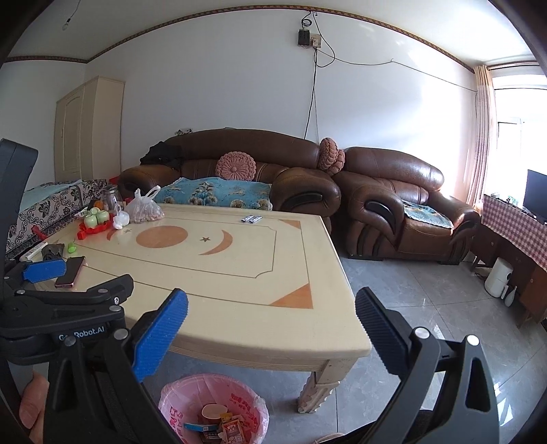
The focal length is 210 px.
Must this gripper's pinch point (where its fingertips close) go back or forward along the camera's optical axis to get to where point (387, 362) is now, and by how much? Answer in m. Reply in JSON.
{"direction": "back", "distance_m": 0.055}

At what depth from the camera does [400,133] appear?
6.237 ft

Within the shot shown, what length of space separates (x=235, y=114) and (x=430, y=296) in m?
2.49

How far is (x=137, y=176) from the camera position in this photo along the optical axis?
4.821 feet

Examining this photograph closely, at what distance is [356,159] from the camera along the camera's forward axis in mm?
1872

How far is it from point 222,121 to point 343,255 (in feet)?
6.08

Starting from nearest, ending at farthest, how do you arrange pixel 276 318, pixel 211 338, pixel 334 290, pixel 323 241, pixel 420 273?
pixel 211 338 < pixel 276 318 < pixel 334 290 < pixel 323 241 < pixel 420 273

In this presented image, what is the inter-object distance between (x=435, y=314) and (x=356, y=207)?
943 millimetres

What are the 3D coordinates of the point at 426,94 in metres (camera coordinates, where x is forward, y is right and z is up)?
(1.628, 1.922, 1.692)

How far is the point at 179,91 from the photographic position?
1.94 m

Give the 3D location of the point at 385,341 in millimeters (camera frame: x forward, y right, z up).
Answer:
(80, 55, -53)

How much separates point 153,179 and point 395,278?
6.829 feet

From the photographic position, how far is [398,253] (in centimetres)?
149.3

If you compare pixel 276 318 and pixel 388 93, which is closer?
pixel 276 318

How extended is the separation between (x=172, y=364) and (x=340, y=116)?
2.48 m

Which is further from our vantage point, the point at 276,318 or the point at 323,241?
the point at 323,241

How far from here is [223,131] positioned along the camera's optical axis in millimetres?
1933

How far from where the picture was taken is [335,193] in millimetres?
1367

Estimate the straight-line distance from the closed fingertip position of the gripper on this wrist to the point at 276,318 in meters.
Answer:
0.32

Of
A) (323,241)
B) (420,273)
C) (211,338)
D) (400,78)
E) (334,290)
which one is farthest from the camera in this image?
(400,78)

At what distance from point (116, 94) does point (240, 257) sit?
3053 mm

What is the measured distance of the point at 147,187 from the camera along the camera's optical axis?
150.1cm

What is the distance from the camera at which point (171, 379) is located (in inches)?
23.76

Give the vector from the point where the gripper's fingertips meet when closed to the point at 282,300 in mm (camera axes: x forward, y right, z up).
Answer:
(343, 25, -126)

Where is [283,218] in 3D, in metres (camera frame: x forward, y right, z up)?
(0.975, 0.059, 0.057)

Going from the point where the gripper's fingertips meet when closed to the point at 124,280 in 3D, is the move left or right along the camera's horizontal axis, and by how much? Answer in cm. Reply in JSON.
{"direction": "left", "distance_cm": 11.3}

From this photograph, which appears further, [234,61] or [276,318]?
[234,61]
